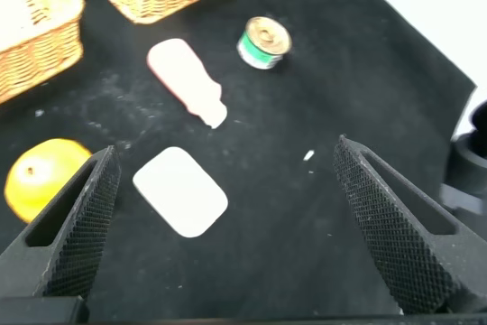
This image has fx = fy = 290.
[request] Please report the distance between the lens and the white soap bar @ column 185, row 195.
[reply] 29.2 cm
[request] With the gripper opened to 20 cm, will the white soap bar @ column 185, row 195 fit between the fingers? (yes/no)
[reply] yes
